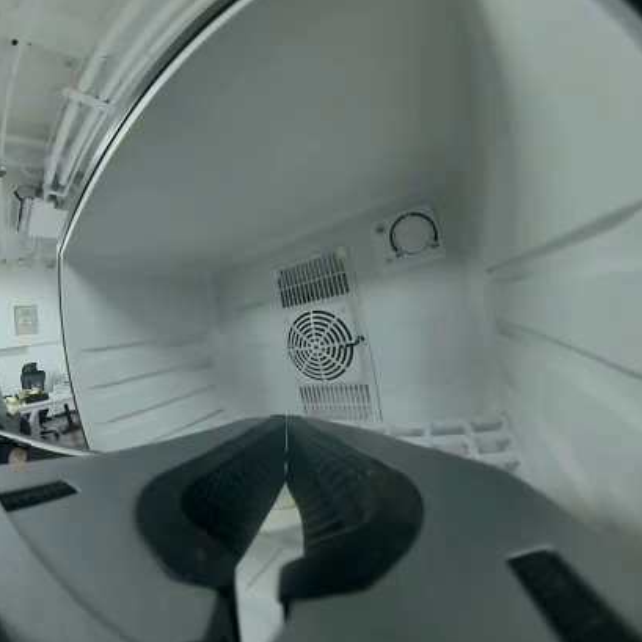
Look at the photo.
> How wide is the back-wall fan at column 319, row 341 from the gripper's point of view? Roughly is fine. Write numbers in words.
eighty-three millimetres
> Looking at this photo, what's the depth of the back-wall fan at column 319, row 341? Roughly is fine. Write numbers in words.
two hundred fifty-nine millimetres
